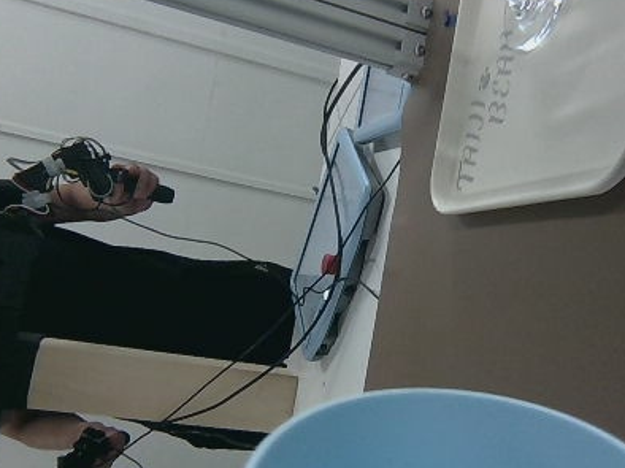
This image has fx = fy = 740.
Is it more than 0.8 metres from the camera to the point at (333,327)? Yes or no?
yes

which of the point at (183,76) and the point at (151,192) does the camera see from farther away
the point at (183,76)

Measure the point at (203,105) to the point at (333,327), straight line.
1.63 metres

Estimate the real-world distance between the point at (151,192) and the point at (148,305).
0.25 metres

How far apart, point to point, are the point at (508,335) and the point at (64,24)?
2.31 metres

